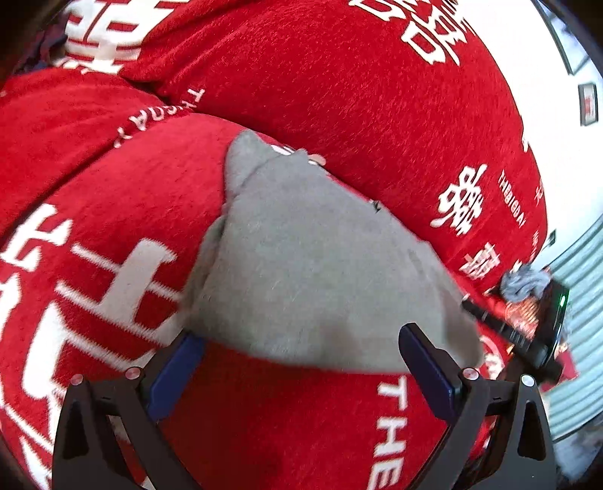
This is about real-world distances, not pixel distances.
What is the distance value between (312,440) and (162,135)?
30.3 cm

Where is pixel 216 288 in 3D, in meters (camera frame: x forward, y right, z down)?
(0.107, -0.042, 0.015)

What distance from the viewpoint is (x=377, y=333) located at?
6.32 inches

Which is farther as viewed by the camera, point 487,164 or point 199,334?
point 487,164

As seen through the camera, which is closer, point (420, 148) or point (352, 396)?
point (352, 396)

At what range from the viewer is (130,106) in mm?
184

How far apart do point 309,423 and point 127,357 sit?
0.306ft

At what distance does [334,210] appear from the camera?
0.739ft

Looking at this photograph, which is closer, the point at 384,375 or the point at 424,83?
the point at 384,375

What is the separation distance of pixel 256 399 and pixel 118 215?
128 millimetres

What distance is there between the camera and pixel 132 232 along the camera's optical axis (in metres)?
0.105

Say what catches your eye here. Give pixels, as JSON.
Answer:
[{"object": "small grey garment", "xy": [319, 264]}, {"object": "green light", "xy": [563, 301]}]

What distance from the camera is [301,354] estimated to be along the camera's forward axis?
4.62 inches

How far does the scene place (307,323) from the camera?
0.131 metres

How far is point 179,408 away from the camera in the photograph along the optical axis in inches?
2.81

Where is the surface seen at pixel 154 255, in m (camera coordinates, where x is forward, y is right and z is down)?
(0.105, -0.079, -0.001)

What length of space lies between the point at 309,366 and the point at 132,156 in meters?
0.215

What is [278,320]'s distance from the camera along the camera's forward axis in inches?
4.71
